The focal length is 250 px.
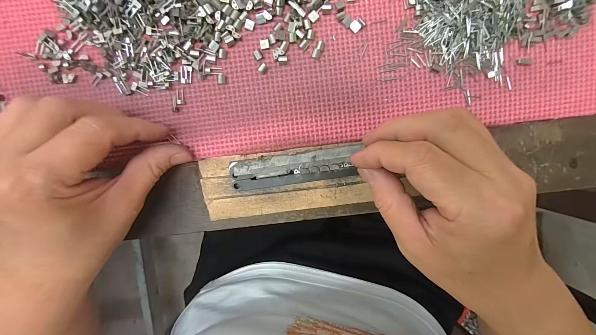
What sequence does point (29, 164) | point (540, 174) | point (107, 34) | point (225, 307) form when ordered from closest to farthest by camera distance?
point (29, 164), point (107, 34), point (540, 174), point (225, 307)

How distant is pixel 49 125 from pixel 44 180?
0.031m

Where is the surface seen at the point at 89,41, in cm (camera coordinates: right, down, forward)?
(-14.9, -9.0, 18.1)

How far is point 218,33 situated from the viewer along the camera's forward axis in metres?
0.181

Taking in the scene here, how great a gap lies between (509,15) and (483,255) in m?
0.172

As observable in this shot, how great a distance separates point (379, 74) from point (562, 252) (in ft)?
3.698

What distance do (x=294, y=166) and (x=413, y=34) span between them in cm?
13.0

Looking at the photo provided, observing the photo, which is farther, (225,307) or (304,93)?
(225,307)

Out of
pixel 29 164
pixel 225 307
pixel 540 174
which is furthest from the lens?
pixel 225 307

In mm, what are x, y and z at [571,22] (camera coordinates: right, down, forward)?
(195, -104, 181)

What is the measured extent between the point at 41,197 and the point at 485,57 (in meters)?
0.285

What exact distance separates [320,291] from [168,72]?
0.824 ft

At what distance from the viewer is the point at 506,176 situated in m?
0.116

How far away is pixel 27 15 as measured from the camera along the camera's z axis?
182 millimetres

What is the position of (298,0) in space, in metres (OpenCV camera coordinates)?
(0.000, -0.119, 0.180)

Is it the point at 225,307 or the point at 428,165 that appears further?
the point at 225,307

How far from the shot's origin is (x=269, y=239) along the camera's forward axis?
0.320m

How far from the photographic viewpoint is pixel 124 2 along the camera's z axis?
0.174 m

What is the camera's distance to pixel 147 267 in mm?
796

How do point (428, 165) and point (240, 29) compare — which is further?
point (240, 29)

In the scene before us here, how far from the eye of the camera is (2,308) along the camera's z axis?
0.491 feet

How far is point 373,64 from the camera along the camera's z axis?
0.616 ft

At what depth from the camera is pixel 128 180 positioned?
0.162 meters
